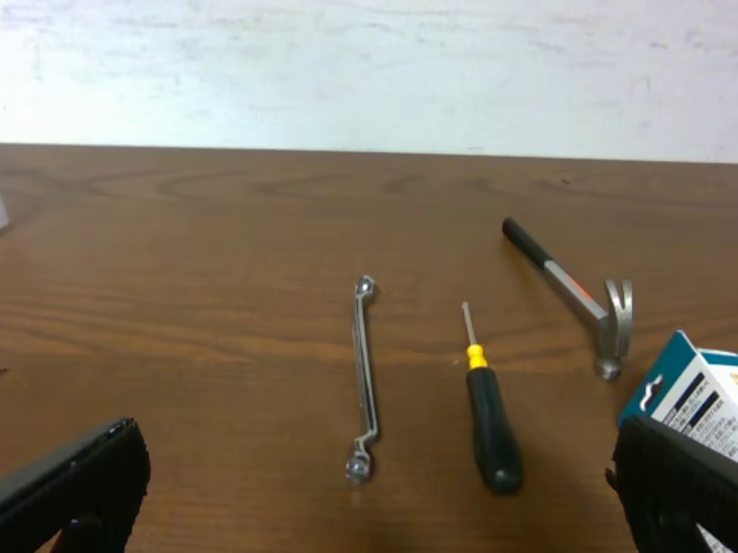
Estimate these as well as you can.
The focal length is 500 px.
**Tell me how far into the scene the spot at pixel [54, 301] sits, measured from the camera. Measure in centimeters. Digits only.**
37.2

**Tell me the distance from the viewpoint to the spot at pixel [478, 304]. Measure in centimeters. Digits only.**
37.5

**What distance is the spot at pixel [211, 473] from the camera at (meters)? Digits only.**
0.262

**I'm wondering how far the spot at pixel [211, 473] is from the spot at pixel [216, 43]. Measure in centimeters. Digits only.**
45.7

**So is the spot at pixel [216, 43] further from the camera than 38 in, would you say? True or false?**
false

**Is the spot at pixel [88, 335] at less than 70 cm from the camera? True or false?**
true

